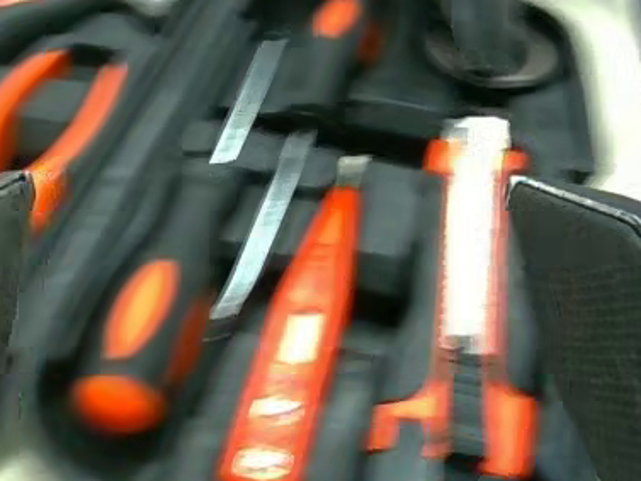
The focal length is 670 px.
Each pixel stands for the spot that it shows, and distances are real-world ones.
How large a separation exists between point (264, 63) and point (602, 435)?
21.1cm

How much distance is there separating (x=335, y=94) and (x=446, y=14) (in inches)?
2.62

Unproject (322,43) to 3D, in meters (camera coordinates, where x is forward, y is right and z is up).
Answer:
(0.266, 0.000, 0.078)

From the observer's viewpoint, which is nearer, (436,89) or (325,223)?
(325,223)

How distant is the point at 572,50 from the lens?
0.289 m

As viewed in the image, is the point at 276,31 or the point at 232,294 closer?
the point at 232,294

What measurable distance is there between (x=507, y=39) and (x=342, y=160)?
9.3cm

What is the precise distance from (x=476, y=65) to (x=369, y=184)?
0.077 meters

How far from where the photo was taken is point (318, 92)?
24.5 centimetres

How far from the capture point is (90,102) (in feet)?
0.761

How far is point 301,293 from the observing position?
196 mm

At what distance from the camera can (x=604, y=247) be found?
81 mm

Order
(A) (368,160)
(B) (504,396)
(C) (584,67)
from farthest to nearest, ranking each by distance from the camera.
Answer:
(C) (584,67)
(A) (368,160)
(B) (504,396)

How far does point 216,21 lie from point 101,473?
0.181 meters

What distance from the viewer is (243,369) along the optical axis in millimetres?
185

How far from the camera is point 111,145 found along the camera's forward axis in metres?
0.217

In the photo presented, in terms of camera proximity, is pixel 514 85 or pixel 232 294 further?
pixel 514 85

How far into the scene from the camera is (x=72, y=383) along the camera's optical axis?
0.168 meters

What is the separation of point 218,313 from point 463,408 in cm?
7.1

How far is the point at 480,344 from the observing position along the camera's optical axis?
0.190m

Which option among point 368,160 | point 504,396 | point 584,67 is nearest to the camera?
point 504,396

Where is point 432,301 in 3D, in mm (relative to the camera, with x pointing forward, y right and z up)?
(200, 32, -18)

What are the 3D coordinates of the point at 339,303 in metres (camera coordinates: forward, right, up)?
(0.196, 0.005, -0.018)
